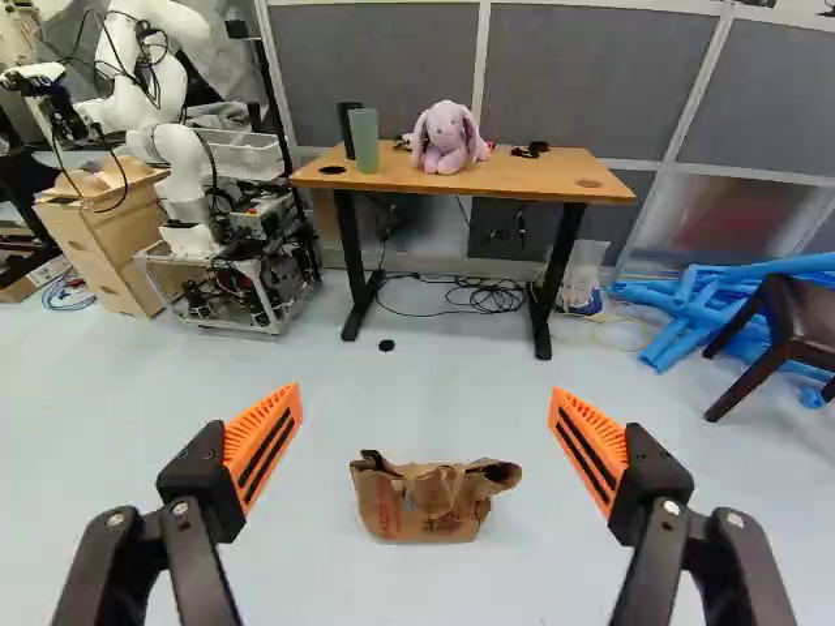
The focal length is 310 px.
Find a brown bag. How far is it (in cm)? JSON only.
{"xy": [423, 502], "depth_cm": 73.5}
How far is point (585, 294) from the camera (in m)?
1.54
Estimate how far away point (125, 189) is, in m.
1.18
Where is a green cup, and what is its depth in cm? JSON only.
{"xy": [364, 140], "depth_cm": 95.9}
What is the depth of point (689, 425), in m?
1.12
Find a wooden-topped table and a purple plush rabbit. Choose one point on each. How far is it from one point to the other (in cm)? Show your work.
Wooden-topped table: at (522, 176), depth ≈ 102.0 cm
Purple plush rabbit: at (445, 137), depth ≈ 97.1 cm
Difference in the image plane ≈ 27.4 cm
Depth difference = 102.0 − 97.1 = 4.9 cm
Straight-line distance = √(difference in the image plane² + depth difference²) = √(27.4² + 4.9²) = 27.8 cm
